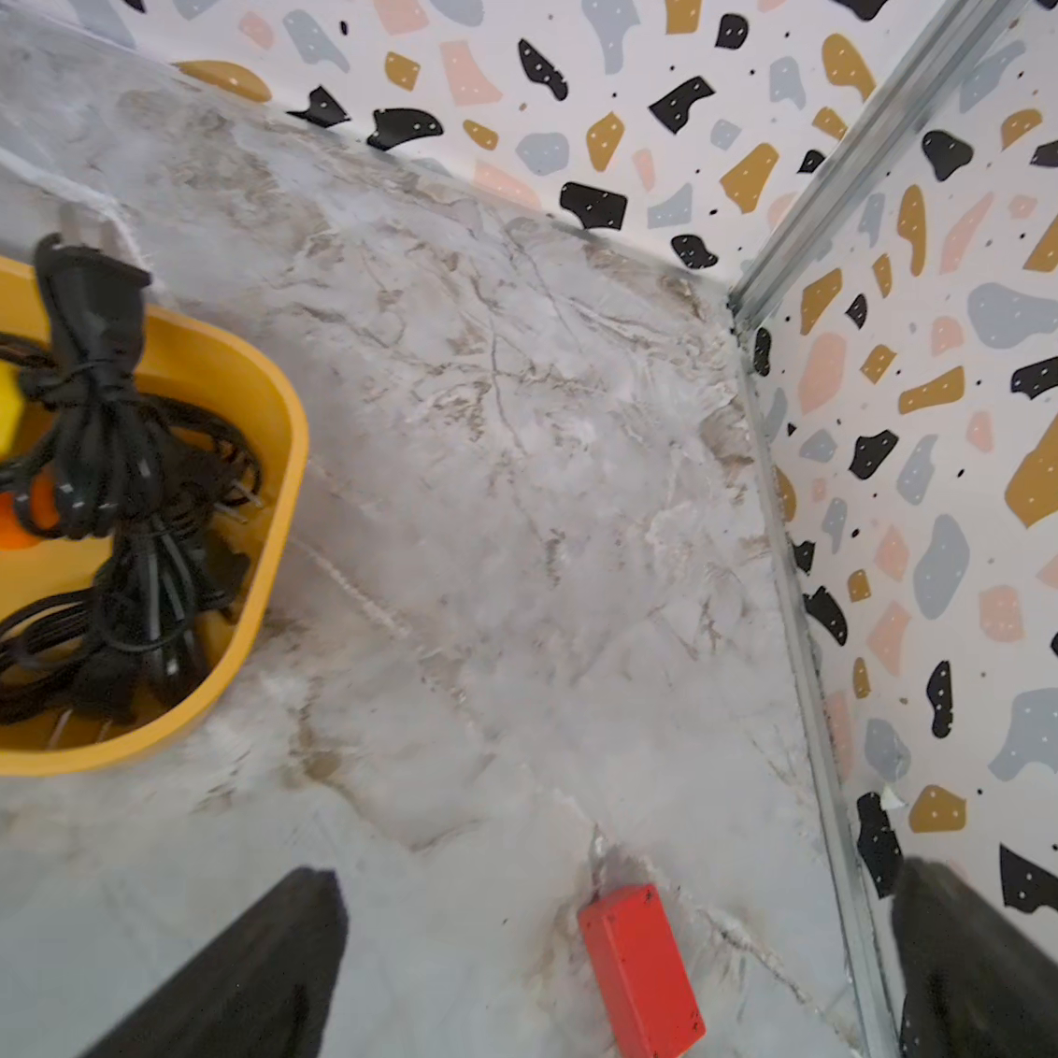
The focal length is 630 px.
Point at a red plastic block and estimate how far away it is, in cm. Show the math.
Pixel: (650, 1003)
Edges: (601, 994), (683, 966)
Size in the image = sqrt((683 - 601)**2 + (994 - 966)**2) = 87 px
Real size ~ 3.6 cm
Distance from the camera = focal length * real size / size in the image = 630 * 3.6 / 87 = 26.1 cm
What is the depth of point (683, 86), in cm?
45.1
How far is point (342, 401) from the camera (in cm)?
34.3
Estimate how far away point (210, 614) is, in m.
0.255
